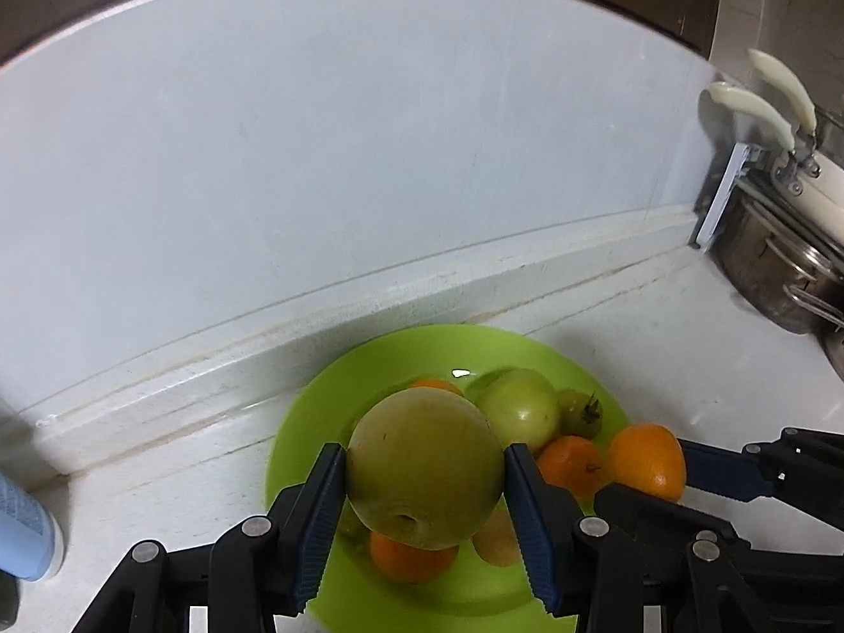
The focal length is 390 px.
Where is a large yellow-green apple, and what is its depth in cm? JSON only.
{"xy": [423, 453], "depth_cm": 9.9}
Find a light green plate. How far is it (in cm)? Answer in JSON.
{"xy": [477, 621], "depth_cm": 15.6}
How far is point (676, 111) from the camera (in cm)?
26.3
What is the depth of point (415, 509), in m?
0.095
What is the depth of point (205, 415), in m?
0.227
